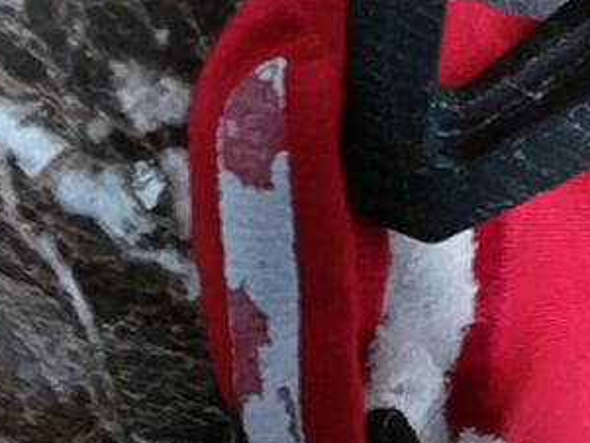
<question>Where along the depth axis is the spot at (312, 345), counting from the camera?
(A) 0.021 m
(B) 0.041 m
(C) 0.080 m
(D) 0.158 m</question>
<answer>(C)</answer>
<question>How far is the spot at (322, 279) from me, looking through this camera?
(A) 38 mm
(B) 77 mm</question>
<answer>(B)</answer>
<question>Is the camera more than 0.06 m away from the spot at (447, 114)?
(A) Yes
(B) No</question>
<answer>(A)</answer>
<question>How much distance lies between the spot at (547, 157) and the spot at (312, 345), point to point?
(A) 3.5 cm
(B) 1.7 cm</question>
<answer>(A)</answer>
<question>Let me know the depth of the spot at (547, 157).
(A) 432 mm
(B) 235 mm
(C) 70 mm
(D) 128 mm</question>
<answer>(C)</answer>
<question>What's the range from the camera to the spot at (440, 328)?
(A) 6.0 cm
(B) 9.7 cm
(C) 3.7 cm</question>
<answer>(B)</answer>
